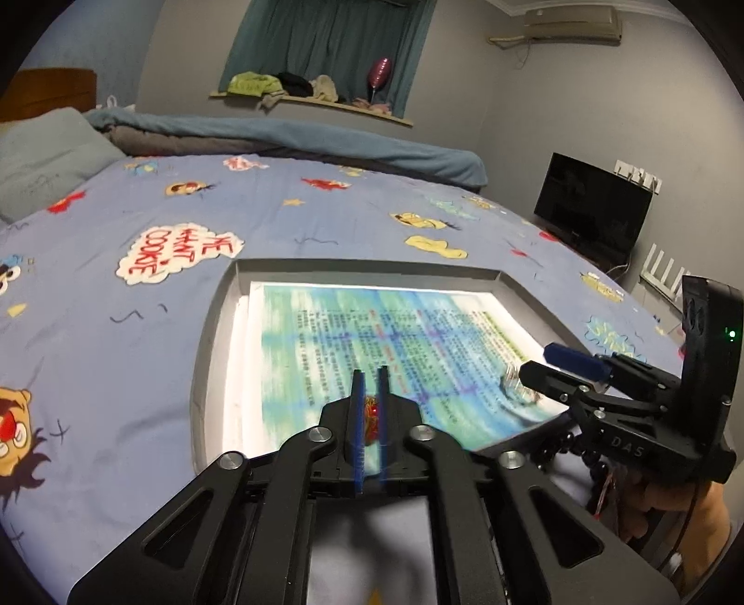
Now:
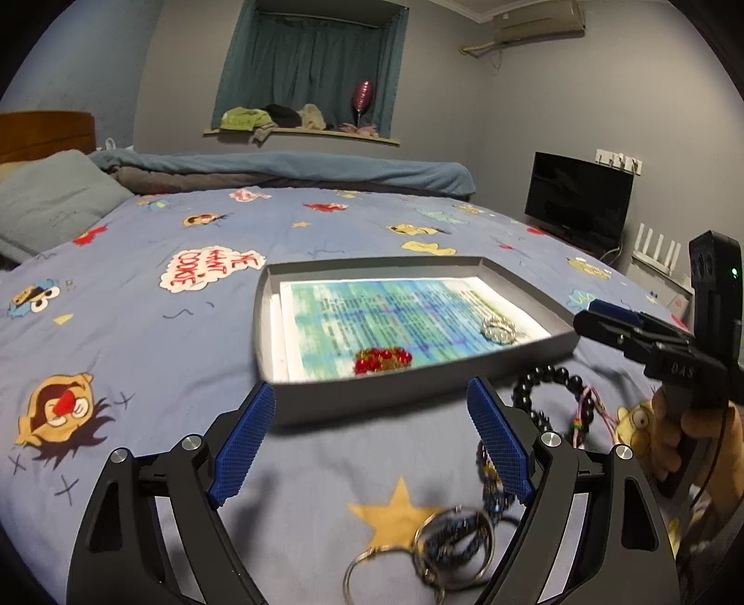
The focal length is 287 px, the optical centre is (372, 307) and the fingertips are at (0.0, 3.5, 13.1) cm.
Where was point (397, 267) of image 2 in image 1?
[399, 275]
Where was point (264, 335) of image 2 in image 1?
[214, 364]
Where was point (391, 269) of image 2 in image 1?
[391, 276]
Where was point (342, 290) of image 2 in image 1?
[327, 299]
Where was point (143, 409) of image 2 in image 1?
[78, 449]
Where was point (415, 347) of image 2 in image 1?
[413, 396]
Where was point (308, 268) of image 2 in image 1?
[287, 267]
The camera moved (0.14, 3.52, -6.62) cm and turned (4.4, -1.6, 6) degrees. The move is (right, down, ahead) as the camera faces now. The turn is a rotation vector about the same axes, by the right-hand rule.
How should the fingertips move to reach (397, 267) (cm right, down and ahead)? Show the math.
Same point in image 1: (399, 275)
Lens distortion: small
Corrected for the turn = (399, 275) rotated by (-4.4, 1.6, -6) degrees = (405, 294)
Disparity in y = 294 − 267 = 27 px
Pixels from centre = 294 − 307 = -13 px
Depth = (focal length × move down − pixels from centre × move ahead) / disparity = (287 × 3.52 − (-13) × (-6.62)) / 27 = (1010.24 − 86.06) / 27 = 924.18 / 27 = 34.2 cm
Right of the camera = (x − centre x) × depth / focal length = (397 − 372) × 34.2 / 287 = 3.0 cm
Down from the camera = (y − centre y) × depth / focal length = (267 − 307) × 34.2 / 287 = -4.8 cm
Offset = (right, down, depth) − fingertips = (3.0, -4.8, 34.2) − (0.0, 3.5, 13.1) = (3.0, -8.3, 21.1) cm
Would the fingertips close on that exact spot? no
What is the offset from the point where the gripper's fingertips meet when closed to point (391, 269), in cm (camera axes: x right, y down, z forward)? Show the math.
Same point in image 1: (391, 276)
Lens distortion: small
Corrected for the turn = (391, 276) rotated by (-4.4, 1.6, -6) degrees = (397, 296)
Disparity in y = 296 − 269 = 27 px
Pixels from centre = 296 − 307 = -11 px
Depth = (focal length × move down − pixels from centre × move ahead) / disparity = (287 × 3.52 − (-11) × (-6.62)) / 27 = (1010.24 − 72.82) / 27 = 937.42 / 27 = 34.7 cm
Right of the camera = (x − centre x) × depth / focal length = (391 − 372) × 34.7 / 287 = 2.3 cm
Down from the camera = (y − centre y) × depth / focal length = (269 − 307) × 34.7 / 287 = -4.6 cm
Offset = (right, down, depth) − fingertips = (2.3, -4.6, 34.7) − (0.0, 3.5, 13.1) = (2.3, -8.1, 21.6) cm
Would the fingertips close on that exact spot? no
